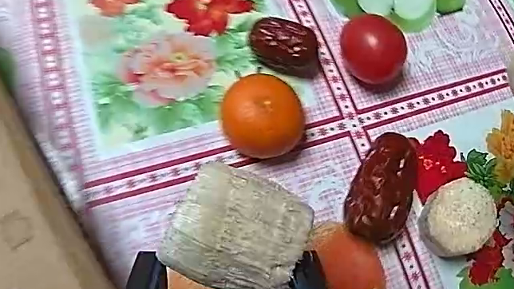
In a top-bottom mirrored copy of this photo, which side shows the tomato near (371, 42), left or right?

right

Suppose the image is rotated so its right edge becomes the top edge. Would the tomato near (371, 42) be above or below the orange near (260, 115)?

above

